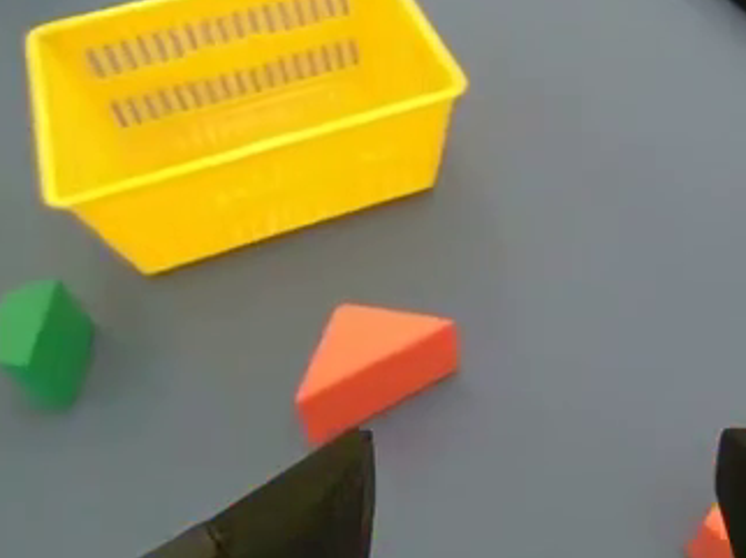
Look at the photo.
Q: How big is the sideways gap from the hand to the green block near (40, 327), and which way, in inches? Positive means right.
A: -6.1
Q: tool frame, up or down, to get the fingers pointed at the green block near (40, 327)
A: down
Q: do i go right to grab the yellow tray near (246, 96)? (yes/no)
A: No.
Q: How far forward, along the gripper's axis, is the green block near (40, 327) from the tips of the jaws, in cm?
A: 13.7
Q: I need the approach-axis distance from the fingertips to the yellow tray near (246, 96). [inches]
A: 10.6
